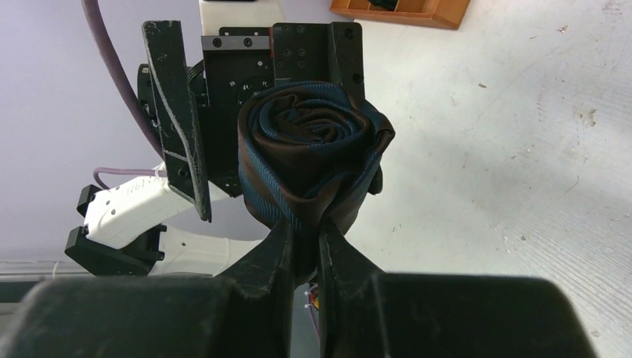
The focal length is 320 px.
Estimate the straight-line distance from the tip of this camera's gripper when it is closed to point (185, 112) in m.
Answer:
0.096

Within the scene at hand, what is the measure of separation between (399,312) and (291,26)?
0.220m

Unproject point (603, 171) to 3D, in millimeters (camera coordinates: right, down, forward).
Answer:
(250, -6, 275)

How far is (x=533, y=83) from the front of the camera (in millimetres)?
337

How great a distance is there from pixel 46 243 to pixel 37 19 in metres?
0.493

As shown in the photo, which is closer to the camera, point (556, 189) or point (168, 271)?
point (556, 189)

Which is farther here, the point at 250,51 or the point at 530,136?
the point at 530,136

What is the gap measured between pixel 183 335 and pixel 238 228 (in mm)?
916

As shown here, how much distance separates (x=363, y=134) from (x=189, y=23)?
62.9 cm

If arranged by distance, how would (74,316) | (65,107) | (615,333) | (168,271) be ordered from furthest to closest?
(65,107), (168,271), (615,333), (74,316)

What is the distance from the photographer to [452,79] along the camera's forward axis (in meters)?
0.435

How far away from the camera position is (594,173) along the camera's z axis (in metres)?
0.281

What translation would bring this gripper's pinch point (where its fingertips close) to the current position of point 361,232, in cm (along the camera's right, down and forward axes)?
(9.1, 7.9, 43.9)

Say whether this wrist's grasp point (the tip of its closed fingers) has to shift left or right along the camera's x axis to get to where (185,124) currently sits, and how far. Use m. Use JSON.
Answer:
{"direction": "left", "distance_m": 0.069}

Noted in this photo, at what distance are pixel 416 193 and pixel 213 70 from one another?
1.151 feet

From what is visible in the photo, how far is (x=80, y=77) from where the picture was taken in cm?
62.9

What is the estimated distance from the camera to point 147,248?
456mm

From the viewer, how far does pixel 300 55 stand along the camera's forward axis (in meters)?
0.220

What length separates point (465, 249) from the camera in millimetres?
390

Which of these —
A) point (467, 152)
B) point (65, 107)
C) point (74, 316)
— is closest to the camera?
point (74, 316)

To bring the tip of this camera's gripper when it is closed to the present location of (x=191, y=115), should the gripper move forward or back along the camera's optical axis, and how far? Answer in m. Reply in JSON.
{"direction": "forward", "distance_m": 0.035}

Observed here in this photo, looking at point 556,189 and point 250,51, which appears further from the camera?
point 556,189

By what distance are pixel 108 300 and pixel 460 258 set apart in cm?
42.3

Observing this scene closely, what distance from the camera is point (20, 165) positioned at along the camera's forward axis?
0.663m

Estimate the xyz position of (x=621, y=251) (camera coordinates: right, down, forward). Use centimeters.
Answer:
(25.0, 5.9, 26.0)

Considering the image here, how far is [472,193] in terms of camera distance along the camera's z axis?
390 mm

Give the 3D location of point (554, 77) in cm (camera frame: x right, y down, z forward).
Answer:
(24.0, -10.1, 31.9)
